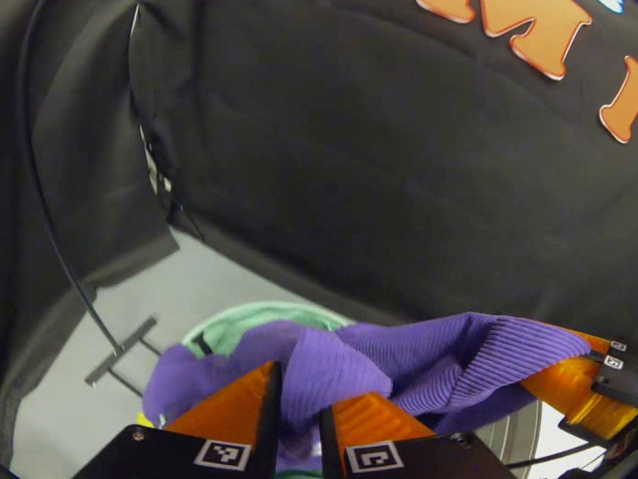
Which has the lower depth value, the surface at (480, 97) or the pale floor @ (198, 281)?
surface at (480, 97)
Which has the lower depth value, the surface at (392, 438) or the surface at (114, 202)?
surface at (392, 438)
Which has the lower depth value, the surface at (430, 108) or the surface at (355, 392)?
surface at (355, 392)
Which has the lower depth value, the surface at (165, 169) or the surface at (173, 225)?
surface at (165, 169)
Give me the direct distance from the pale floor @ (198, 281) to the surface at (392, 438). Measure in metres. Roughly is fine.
0.94
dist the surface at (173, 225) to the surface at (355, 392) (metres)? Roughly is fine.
1.06
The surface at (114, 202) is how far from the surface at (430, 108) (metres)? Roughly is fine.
0.86
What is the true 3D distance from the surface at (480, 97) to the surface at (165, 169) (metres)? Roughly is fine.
0.92
